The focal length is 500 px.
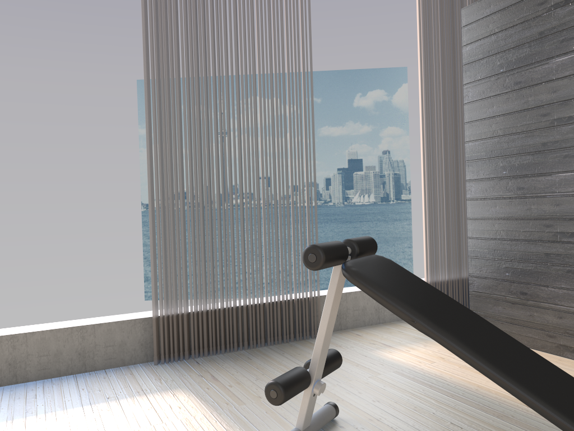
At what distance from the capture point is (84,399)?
2.34 meters

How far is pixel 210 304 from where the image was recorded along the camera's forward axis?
2.97 metres

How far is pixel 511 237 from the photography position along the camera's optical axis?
3.00 meters

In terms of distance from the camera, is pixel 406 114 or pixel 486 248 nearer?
pixel 486 248

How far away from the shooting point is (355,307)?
3.54 m

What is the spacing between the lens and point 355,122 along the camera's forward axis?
106 feet

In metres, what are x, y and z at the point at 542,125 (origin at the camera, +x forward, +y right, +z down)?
(2.79, 1.43, -0.50)

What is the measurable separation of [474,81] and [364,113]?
29.9 meters

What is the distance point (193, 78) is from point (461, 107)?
2.14m

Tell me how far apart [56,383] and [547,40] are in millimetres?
3210

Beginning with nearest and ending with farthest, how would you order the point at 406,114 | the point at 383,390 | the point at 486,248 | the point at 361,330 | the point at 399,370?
the point at 383,390
the point at 399,370
the point at 486,248
the point at 361,330
the point at 406,114

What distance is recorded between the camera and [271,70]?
10.4ft

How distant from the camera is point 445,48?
385 centimetres

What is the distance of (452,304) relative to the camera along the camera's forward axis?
162 centimetres

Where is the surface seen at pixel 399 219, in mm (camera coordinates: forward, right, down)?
(32209, 7318, 272)

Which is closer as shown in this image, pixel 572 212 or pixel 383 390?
pixel 383 390

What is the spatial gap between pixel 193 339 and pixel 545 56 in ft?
8.39

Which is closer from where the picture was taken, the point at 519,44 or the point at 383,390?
the point at 383,390

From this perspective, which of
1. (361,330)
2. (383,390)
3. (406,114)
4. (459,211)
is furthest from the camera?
(406,114)

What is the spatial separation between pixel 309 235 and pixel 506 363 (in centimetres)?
199

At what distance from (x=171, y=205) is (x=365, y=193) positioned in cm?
3004

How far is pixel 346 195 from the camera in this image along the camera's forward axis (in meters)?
32.4

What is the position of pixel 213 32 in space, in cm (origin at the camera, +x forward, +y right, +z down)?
(301, -44, -110)
